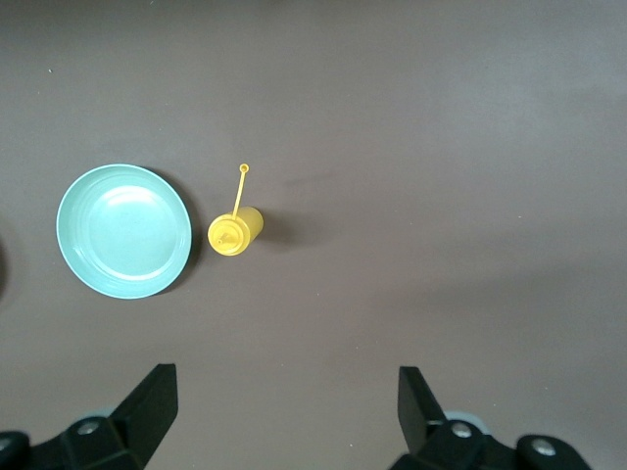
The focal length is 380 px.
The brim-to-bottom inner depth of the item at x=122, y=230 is 1.8 centimetres.
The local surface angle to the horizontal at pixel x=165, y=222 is 4°.
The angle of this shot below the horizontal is 82°.
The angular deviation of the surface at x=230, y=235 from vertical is 86°.
